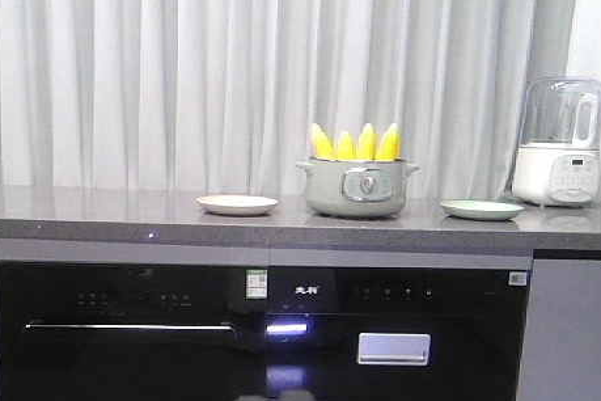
Input: I'd like the distance from the camera to the cream plate at <482, 210>. Report lengths in m.
Output: around 1.53 m
Input: Exceeds 0.052 m in width: the pot?
Output: yes
Input: Determine the length of the pot. Report lengths in m.
Output: around 0.23 m
